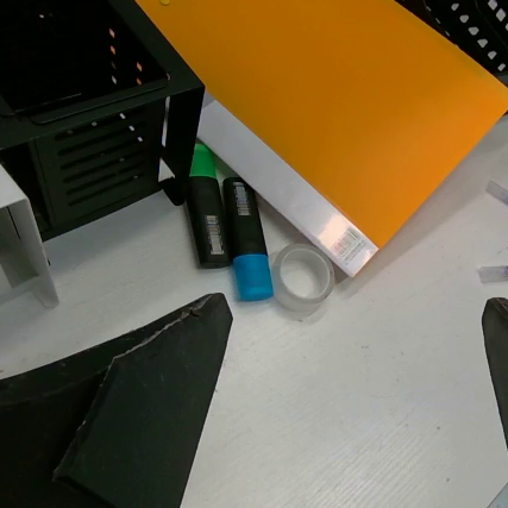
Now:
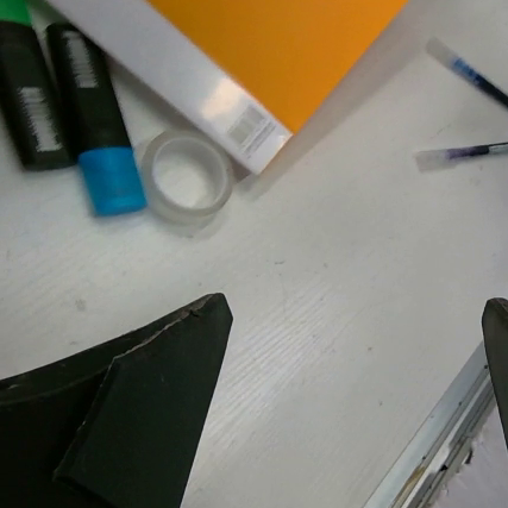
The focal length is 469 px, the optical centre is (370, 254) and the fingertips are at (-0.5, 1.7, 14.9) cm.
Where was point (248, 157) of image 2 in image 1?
[345, 264]
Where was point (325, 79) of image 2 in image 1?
[403, 210]
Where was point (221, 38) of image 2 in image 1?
[333, 185]
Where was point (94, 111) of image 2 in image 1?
[246, 230]
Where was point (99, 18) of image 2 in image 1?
[255, 173]
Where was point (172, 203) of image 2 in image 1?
[290, 293]
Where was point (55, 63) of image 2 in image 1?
[225, 200]
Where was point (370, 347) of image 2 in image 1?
[439, 427]
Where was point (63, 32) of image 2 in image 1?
[233, 182]
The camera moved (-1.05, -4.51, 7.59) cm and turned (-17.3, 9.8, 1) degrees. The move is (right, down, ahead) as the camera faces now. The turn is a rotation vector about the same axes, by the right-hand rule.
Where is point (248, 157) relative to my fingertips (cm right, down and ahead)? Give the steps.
In image 1: (345, 264)
Lens distortion: small
With the camera's turn undone = (345, 264) rotated by (17.3, -9.8, -1) degrees = (259, 118)
Disparity in y = 118 - 157 = -39 px
Pixels from centre = 118 - 254 = -136 px
Depth = (focal length · move down - pixels from centre · move ahead) / disparity = (469 · (-4.51) - (-136) · 7.59) / (-39) = (-2115.19 - (-1032.24)) / (-39) = -1082.95 / (-39) = 27.8 cm
Right of the camera = (x - centre x) · depth / focal length = (248 - 370) · 27.8 / 469 = -7.2 cm
Down from the camera = (y - centre y) · depth / focal length = (157 - 254) · 27.8 / 469 = -5.7 cm
From the fingertips = (right, down, depth) - fingertips = (-7.2, -5.7, 27.8) - (-0.5, 1.7, 14.9) = (-6.7, -7.4, 12.9) cm
Is that point where the fingertips would close? no
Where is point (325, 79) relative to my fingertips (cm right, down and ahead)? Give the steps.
In image 1: (403, 210)
Lens distortion: small, but the point shifts too little to triangulate reliably
Depth by eye ≈ 29.9 cm
Right of the camera = (x - centre x) · depth / focal length = (325 - 370) · 29.9 / 469 = -2.9 cm
Down from the camera = (y - centre y) · depth / focal length = (79 - 254) · 29.9 / 469 = -11.2 cm
From the fingertips = (right, down, depth) - fingertips = (-2.9, -11.2, 29.9) - (-0.5, 1.7, 14.9) = (-2.4, -12.9, 15.0) cm
Is that point where the fingertips would close? no
